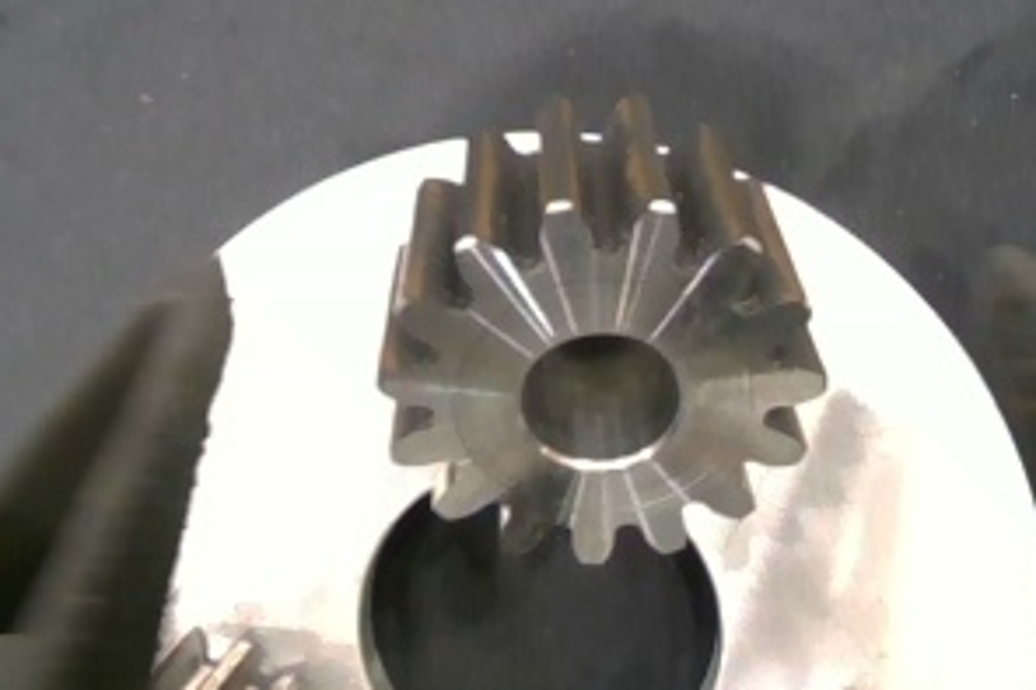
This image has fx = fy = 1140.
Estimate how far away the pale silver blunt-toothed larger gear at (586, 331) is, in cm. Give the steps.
True span ≈ 4.0 cm
Endpoints: (384, 368), (804, 292)
Apparent span = √((804 − 384)² + (368 − 292)²) = 427 px
Depth = focal length × true span / apparent span = 1140 × 4.0 / 427 = 10.7 cm
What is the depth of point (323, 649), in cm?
15.5
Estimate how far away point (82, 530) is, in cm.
8.8
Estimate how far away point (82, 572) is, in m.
0.08
